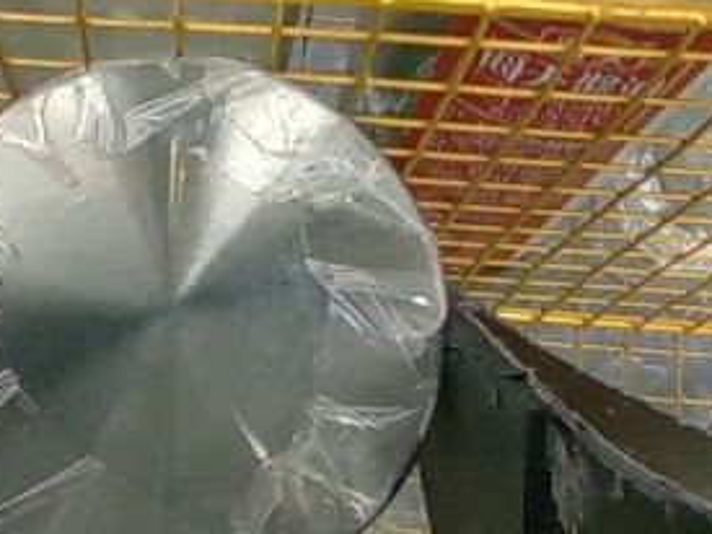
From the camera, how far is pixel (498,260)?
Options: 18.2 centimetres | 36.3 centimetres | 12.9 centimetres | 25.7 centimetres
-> 25.7 centimetres
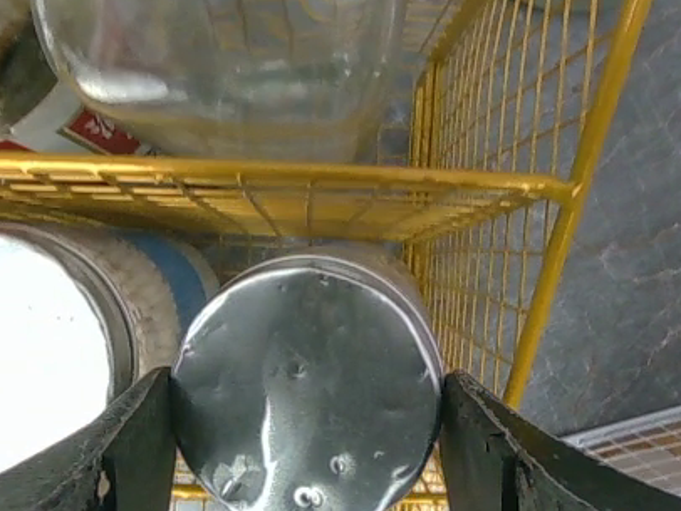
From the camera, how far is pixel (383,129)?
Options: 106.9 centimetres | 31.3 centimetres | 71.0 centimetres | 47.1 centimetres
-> 31.3 centimetres
